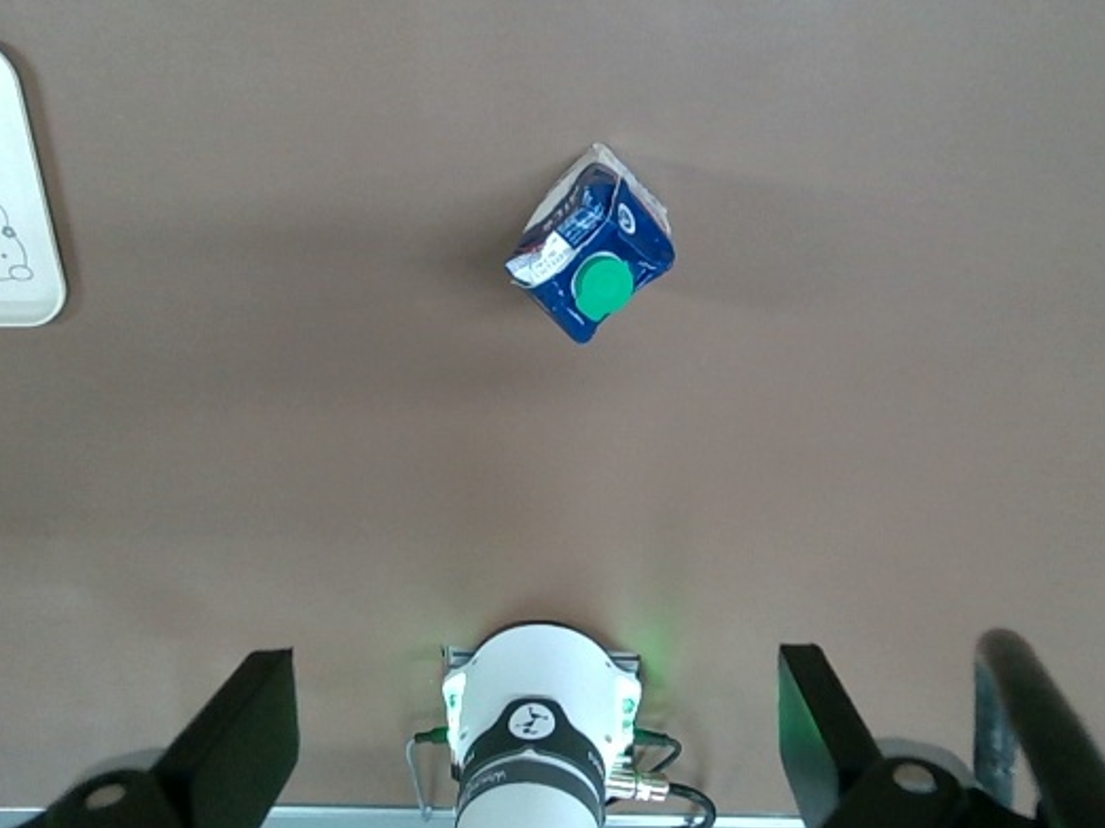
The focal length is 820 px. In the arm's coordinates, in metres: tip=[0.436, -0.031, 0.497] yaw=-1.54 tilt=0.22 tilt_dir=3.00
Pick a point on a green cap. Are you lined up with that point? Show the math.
Green cap: pixel (602, 284)
Going straight down, the gripper lands at: (586, 290)
Error right in the picture ≈ 0.008 m
Error up in the picture ≈ 0.003 m
Picture right, in the arm's axes = (cos(yaw), sin(yaw)) = (cos(-1.54), sin(-1.54)) = (0.031, -1.000)
Picture up, in the arm's axes = (-sin(yaw), cos(yaw)) = (1.000, 0.031)
Move = error right × picture right + error up × picture up = 0.008 × (0.031, -1.000) + 0.003 × (1.000, 0.031) = (0.003, -0.008) m
Target = tip + move = (0.436, -0.031) + (0.003, -0.008) = (0.439, -0.039) m
Length of the move = √(0.003² + (-0.008)²) = 0.009 m
Lined up (within 0.02 m)? 0.009 < 0.02, so yes
